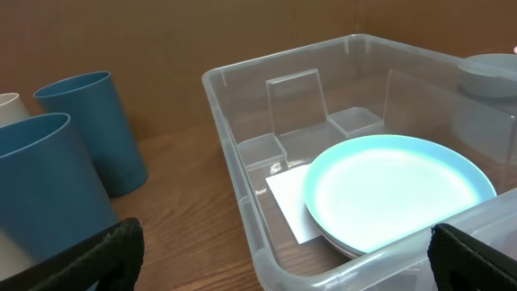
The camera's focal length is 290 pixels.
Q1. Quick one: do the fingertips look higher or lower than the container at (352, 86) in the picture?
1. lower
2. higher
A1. 1

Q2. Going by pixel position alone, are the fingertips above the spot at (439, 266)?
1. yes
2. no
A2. 1

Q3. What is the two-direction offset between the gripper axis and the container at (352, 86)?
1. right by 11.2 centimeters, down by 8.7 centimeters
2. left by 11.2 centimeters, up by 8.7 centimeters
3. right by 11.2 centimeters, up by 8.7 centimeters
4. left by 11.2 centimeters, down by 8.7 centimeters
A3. 1

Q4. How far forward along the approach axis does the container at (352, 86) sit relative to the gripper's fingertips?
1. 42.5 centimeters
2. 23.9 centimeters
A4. 1

